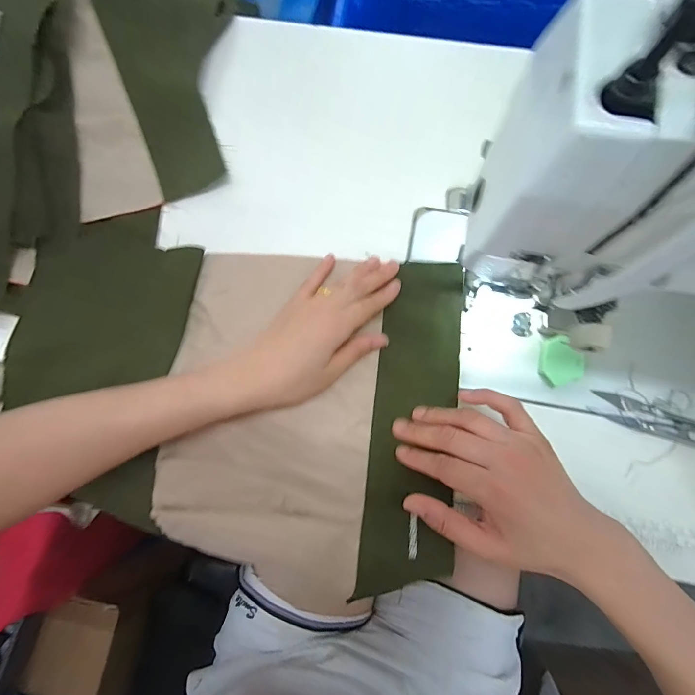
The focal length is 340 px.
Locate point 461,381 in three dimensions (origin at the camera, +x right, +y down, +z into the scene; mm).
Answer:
(102, 31, 304)

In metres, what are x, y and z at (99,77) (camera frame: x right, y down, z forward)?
(-0.247, -0.268, 0.343)

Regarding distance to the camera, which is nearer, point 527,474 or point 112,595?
point 527,474

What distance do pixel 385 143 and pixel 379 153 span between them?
0.59 inches

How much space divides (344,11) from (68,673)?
1.094 meters

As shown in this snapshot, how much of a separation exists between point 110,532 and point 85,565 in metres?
0.044

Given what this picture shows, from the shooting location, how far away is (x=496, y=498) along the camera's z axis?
22.9cm

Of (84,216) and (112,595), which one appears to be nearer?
(84,216)

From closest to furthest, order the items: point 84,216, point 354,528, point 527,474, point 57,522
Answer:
point 527,474
point 354,528
point 84,216
point 57,522

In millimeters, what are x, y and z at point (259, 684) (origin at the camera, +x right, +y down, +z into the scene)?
(-88, 337, 330)

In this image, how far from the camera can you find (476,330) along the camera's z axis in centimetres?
32.5

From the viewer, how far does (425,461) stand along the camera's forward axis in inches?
10.47

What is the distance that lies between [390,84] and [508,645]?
706mm

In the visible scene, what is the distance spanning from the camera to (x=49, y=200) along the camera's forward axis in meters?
0.330

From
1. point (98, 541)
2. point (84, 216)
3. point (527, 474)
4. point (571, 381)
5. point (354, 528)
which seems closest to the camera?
point (527, 474)

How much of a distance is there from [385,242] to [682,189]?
1.348ft

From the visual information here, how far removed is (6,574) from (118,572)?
14.1 centimetres

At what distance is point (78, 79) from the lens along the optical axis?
333 mm

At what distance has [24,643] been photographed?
421 mm

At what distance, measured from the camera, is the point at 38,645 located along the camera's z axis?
0.427 metres

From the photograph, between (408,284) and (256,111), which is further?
(256,111)

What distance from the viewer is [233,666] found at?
15.12 inches

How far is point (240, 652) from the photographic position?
0.387 meters
